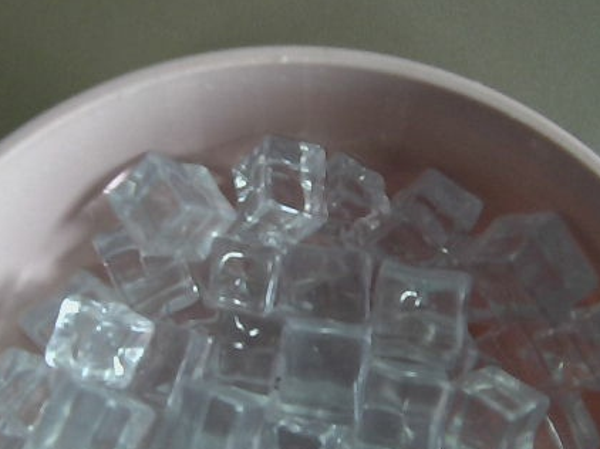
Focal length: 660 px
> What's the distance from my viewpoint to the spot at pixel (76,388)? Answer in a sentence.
In camera coordinates, the spot at pixel (76,388) has a depth of 17.2 centimeters.
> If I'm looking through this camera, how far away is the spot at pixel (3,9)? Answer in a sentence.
From the lens, the spot at pixel (3,9) is about 23.1 centimeters away.
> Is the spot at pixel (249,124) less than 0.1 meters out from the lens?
No.
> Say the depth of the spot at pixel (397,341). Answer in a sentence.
The distance from the camera to the spot at pixel (397,341) is 17.5 centimeters.
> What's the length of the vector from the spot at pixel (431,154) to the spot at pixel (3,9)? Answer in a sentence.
A straight line from the spot at pixel (431,154) to the spot at pixel (3,9) would be 16.0 centimeters long.
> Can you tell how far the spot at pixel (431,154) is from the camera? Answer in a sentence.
From where the picture was taken, the spot at pixel (431,154) is about 17.3 centimeters away.
